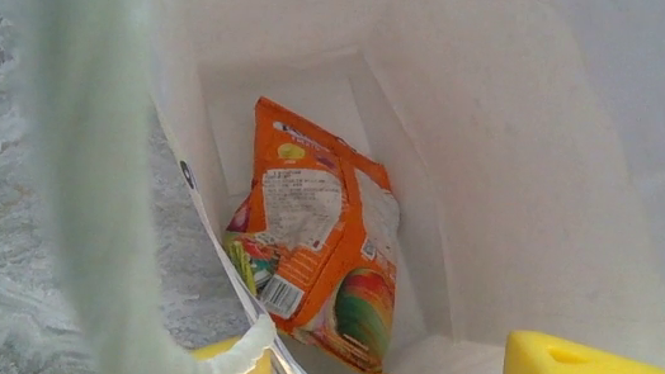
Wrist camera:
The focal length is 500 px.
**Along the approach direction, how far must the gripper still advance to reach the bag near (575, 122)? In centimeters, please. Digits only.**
12.7

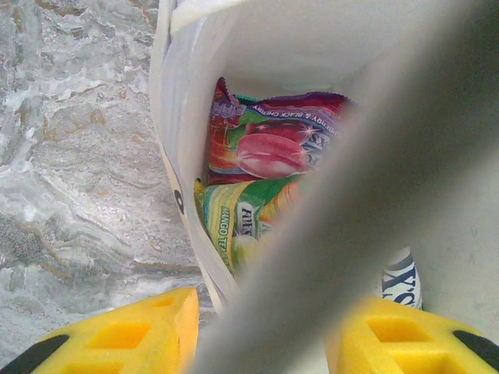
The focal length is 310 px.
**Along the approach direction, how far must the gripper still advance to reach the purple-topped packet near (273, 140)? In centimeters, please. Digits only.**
13.7

